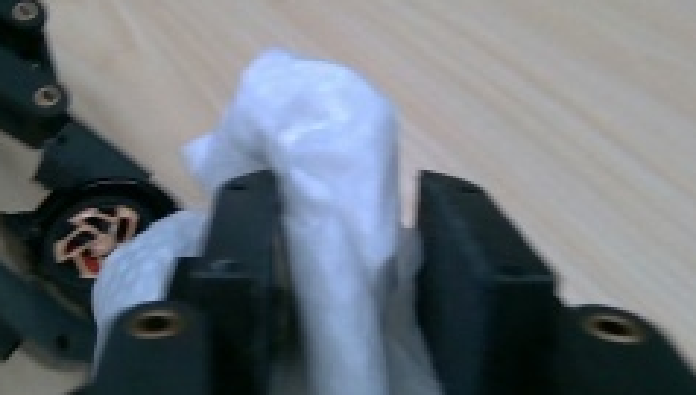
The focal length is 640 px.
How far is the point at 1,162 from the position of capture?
210 millimetres

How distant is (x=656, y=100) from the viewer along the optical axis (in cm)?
25.3

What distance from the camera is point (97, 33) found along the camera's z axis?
259 millimetres

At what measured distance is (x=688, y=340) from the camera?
18.8 cm

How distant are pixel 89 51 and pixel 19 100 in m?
0.129

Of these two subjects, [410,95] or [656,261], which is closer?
[656,261]

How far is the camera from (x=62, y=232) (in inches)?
5.43

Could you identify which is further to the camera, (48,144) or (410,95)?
(410,95)

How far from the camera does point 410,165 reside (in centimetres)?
22.2

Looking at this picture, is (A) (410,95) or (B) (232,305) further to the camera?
(A) (410,95)

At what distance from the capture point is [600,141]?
23.6cm

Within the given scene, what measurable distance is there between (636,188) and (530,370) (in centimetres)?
17.0

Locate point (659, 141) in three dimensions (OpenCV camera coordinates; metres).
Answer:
(0.110, -0.020, 0.238)

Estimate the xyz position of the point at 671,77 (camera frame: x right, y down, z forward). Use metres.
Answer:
(0.127, -0.048, 0.263)

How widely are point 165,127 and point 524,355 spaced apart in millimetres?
182

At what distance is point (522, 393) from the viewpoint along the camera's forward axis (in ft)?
0.240

